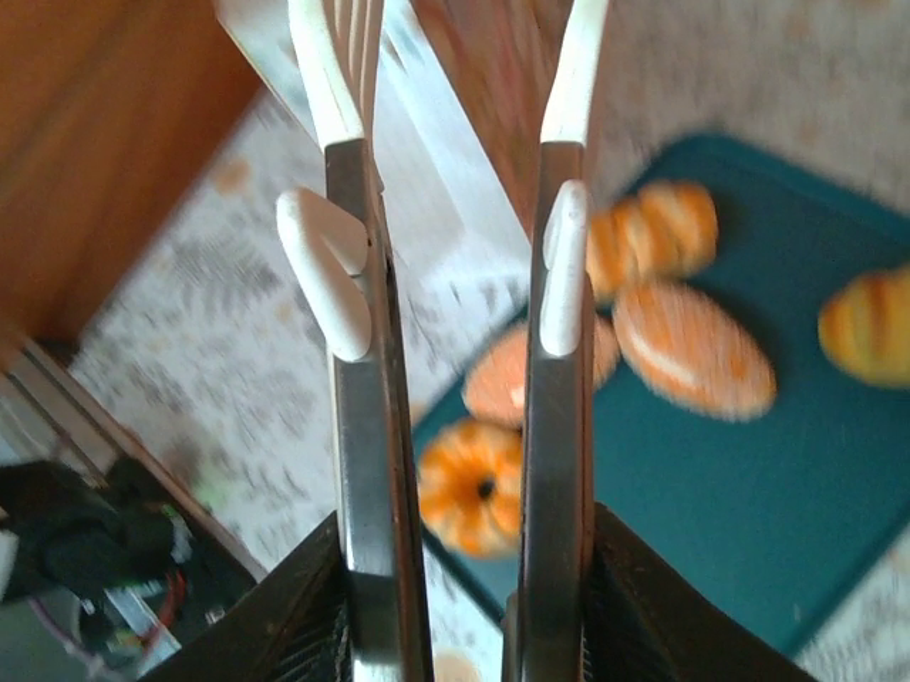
**Question:** Should a centred tool travel towards or away from the right side of the frame to grab the tray at [795, 524]?
**Answer:** towards

**Question:** If the gripper is at the image centre, which way, right or left, must it move in the image to reach the tray at [795, 524]?
**Answer:** right

